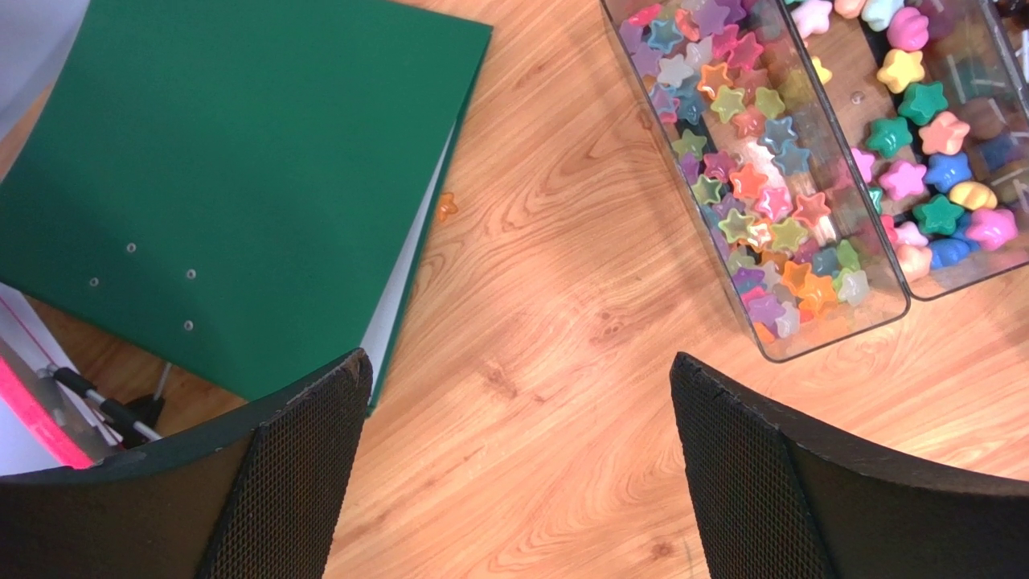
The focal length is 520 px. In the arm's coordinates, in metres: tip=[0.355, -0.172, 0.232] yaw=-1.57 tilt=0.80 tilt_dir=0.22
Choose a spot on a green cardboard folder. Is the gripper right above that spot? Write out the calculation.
Green cardboard folder: at (219, 187)
Going straight down, the gripper lands at: (590, 291)
Error right in the picture ~ -0.249 m
Error up in the picture ~ 0.068 m
Picture right, in the arm's axes = (cos(yaw), sin(yaw)) = (cos(-1.57), sin(-1.57)) = (0.001, -1.000)
Picture up, in the arm's axes = (-sin(yaw), cos(yaw)) = (1.000, 0.001)
Move = error right * picture right + error up * picture up = -0.249 * (0.001, -1.000) + 0.068 * (1.000, 0.001) = (0.068, 0.249) m
Target = tip + move = (0.355, -0.172) + (0.068, 0.249) = (0.423, 0.077) m
Distance to move = sqrt(0.068**2 + 0.249**2) = 0.258 m
Lined up (within 0.02 m)? 0.258 >= 0.02, so no
